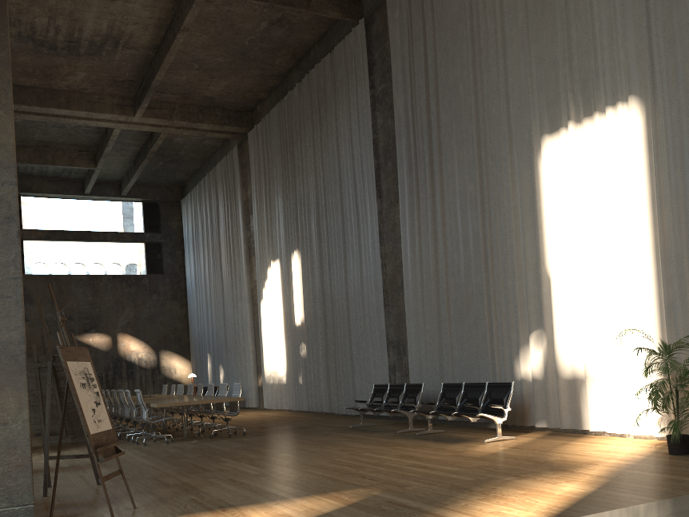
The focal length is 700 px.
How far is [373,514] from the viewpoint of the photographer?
544 cm

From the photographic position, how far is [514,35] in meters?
11.5

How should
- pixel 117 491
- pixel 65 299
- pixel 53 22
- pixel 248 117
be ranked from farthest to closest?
pixel 65 299
pixel 248 117
pixel 53 22
pixel 117 491

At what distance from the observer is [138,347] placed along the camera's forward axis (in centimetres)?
2915

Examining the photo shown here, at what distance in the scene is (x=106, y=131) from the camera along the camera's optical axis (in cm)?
2335

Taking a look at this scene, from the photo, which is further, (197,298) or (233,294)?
(197,298)

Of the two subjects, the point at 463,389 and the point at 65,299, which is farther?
the point at 65,299

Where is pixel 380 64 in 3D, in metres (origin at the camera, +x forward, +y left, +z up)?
(15.60, -0.76, 4.07)

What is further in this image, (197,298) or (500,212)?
(197,298)

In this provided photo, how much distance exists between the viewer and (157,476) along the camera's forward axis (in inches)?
329

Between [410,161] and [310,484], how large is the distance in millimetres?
8424

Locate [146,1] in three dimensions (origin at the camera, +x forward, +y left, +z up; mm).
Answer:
(16074, 4270, 5495)

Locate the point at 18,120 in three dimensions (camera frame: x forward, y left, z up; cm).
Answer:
(2229, 996, 417)

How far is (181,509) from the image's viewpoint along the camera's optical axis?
6147mm

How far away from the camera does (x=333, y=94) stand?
17145mm

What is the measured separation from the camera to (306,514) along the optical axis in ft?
18.4

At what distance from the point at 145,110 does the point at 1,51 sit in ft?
51.1

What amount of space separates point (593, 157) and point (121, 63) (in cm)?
1336

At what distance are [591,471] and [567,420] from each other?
3308 mm

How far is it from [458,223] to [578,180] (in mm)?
2880

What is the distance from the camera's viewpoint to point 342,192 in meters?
16.8

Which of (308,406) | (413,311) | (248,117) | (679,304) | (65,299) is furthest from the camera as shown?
(65,299)

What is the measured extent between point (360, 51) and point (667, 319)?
32.2 ft
